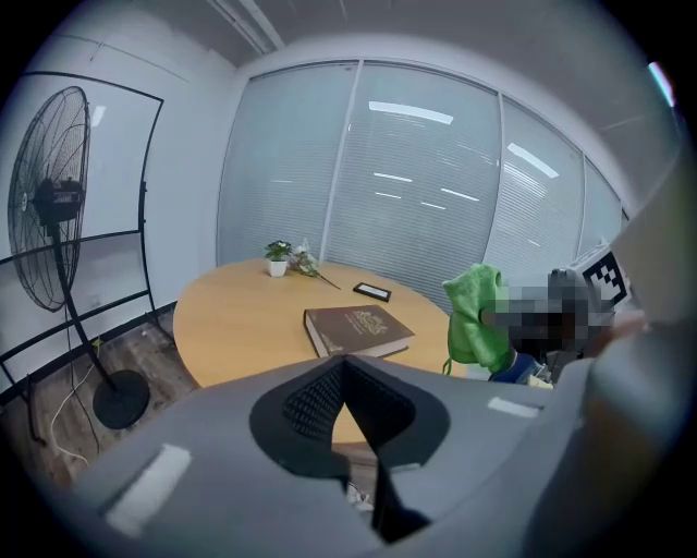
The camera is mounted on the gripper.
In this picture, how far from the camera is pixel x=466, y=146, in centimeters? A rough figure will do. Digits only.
77
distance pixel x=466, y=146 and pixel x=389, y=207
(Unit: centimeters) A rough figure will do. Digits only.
70
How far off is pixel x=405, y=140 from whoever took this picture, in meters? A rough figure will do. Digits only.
0.84
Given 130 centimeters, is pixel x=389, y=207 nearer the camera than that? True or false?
True.
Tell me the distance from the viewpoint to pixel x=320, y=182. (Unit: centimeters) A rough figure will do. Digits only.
101
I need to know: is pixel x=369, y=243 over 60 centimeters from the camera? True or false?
True.
